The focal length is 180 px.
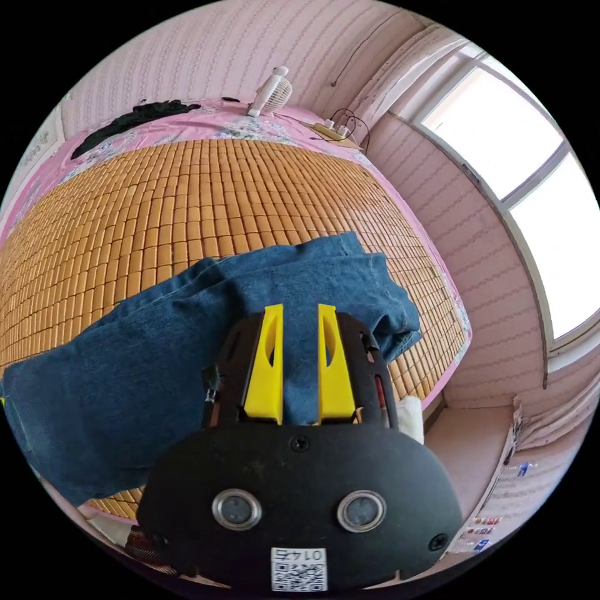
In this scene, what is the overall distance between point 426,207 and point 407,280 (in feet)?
3.770

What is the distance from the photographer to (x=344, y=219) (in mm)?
414

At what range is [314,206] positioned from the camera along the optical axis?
1.285 ft

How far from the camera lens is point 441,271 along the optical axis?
0.566 meters

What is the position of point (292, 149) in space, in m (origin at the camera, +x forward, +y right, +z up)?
(0.506, -0.034, 0.589)

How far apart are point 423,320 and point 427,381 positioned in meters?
0.155

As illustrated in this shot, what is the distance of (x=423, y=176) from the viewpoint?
959 millimetres

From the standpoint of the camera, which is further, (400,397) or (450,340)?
(450,340)

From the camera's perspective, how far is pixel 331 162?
1.850 feet

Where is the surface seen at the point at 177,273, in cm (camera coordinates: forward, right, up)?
(22.4, -18.8, 4.8)

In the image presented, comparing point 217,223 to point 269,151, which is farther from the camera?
point 269,151

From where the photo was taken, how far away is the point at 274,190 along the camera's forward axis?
1.195 ft

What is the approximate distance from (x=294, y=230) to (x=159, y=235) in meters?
0.256

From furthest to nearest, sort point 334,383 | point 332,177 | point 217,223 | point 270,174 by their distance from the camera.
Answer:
point 332,177, point 270,174, point 217,223, point 334,383

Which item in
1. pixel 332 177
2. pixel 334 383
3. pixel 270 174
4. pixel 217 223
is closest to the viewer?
pixel 334 383

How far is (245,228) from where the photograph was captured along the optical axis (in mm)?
296

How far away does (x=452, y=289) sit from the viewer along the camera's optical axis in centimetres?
56.1

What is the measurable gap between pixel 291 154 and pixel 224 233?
45.5cm

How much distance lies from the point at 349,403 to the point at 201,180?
1.553ft

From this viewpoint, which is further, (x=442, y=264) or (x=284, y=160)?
(x=442, y=264)

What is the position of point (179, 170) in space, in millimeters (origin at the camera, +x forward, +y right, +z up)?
(293, -304, 332)

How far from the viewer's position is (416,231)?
0.601 m

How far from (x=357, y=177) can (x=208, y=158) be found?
1.824 ft
